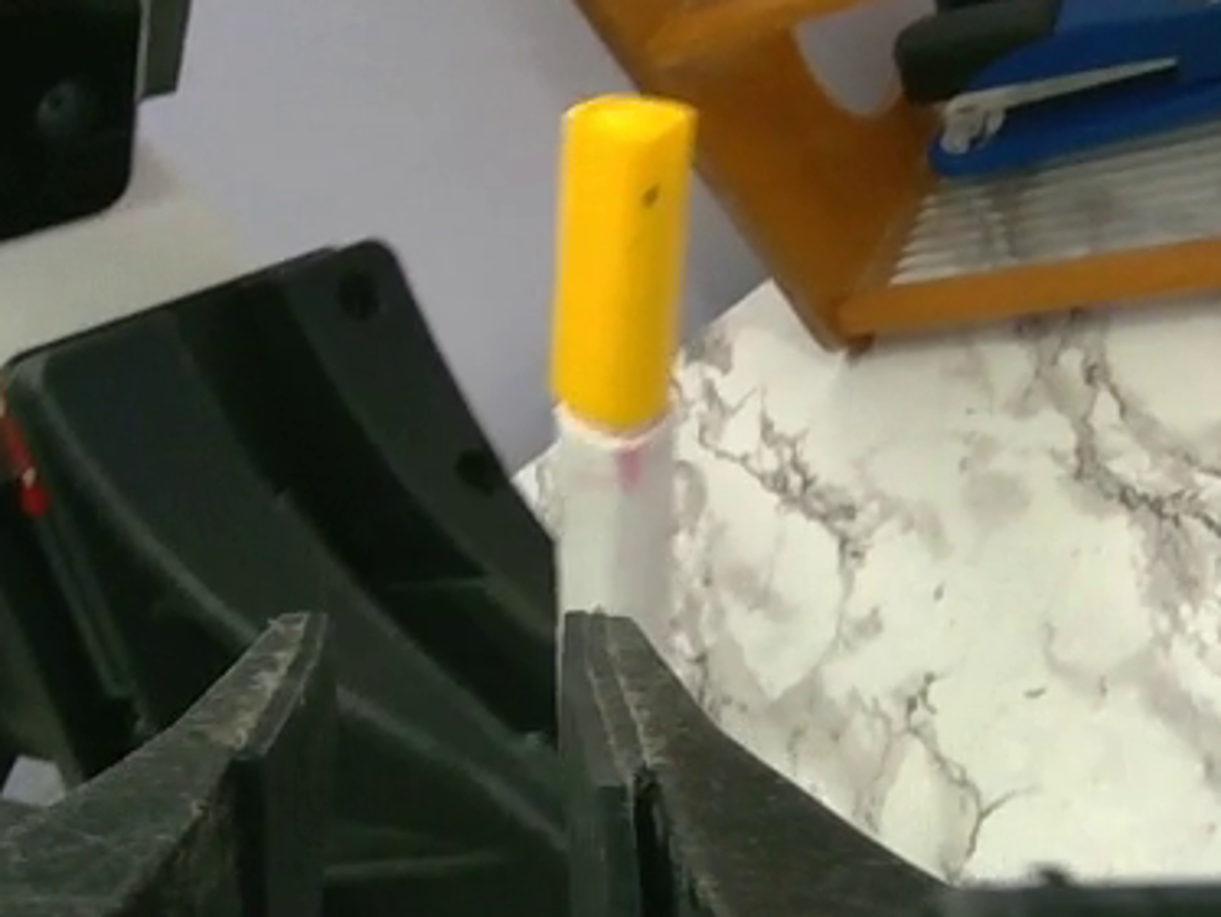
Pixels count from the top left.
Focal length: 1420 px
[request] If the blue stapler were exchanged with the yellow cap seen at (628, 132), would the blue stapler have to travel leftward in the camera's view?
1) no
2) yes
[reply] 2
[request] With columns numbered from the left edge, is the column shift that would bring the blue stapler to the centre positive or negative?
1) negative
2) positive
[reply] 1
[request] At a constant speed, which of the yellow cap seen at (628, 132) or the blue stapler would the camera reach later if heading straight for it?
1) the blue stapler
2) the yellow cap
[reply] 1
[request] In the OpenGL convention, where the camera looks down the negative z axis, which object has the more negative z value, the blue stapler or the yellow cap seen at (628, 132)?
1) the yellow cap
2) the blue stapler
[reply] 2
